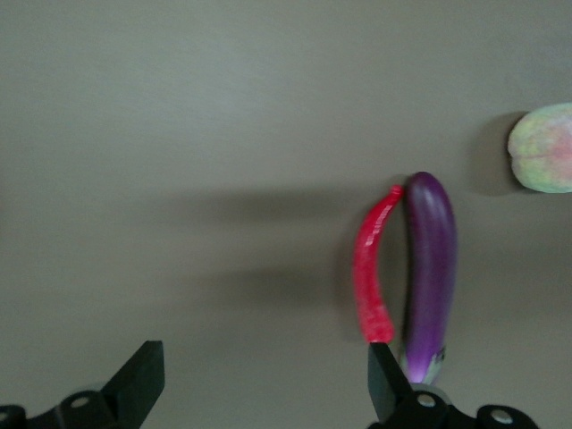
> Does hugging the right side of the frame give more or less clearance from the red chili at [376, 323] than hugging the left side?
less
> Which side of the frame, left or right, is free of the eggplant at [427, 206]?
left
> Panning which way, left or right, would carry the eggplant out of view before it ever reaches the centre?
left
